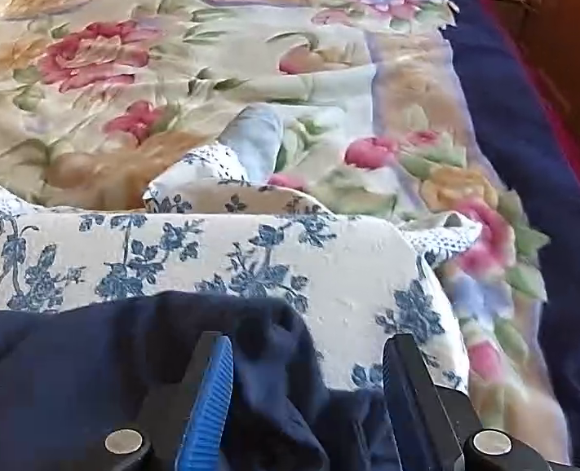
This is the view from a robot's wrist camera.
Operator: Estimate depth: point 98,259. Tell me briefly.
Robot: Looks like 25.8 centimetres.
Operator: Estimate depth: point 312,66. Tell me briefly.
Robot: Looks like 86.9 centimetres.
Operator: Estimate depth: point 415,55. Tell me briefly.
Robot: Looks like 89.7 centimetres.
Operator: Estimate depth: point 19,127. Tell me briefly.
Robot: Looks like 74.7 centimetres.
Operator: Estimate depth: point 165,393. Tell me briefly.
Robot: Looks like 9.2 centimetres.
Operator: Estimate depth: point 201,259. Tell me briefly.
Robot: Looks like 25.9 centimetres.
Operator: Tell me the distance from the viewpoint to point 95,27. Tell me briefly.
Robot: 98.3 centimetres or so.
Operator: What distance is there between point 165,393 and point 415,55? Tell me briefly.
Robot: That's roughly 92.2 centimetres.
